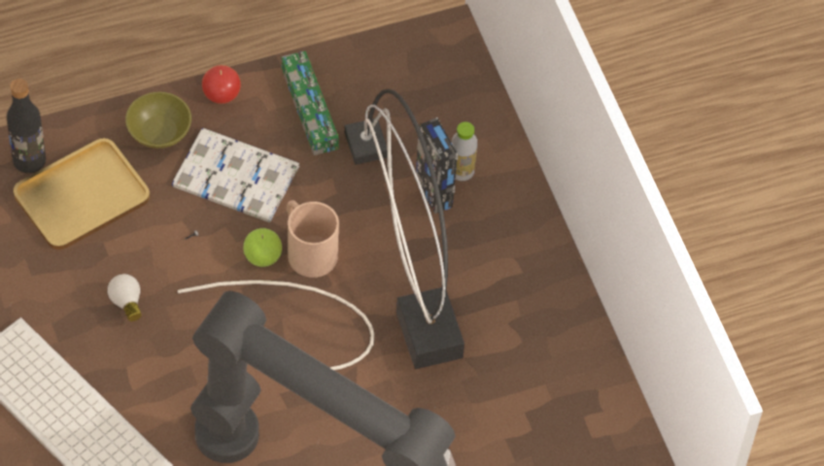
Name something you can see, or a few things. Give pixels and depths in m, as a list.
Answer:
- box (440, 164): 4.923 m
- tray (81, 193): 5.048 m

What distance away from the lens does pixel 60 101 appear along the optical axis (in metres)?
5.89

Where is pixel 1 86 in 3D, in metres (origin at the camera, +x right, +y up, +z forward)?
(-0.857, 0.305, 5.907)

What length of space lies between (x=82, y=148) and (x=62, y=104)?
823 mm

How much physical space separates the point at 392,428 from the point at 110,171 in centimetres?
92.6

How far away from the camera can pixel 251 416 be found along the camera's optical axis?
15.704ft

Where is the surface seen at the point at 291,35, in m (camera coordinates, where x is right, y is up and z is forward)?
(-0.255, 0.419, 6.006)

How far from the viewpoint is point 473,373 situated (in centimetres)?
488.7

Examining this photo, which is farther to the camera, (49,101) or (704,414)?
(49,101)

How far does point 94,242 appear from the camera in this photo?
5.00 m

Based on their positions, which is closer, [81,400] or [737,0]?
[81,400]

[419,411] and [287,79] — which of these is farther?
[287,79]

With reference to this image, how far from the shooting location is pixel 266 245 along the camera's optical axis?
4939 millimetres

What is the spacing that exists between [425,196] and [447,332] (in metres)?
0.32

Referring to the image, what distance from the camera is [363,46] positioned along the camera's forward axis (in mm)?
5247

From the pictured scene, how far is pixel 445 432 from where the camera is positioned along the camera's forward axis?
14.549ft

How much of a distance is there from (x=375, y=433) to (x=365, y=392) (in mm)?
67

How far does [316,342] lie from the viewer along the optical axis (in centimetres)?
490.8
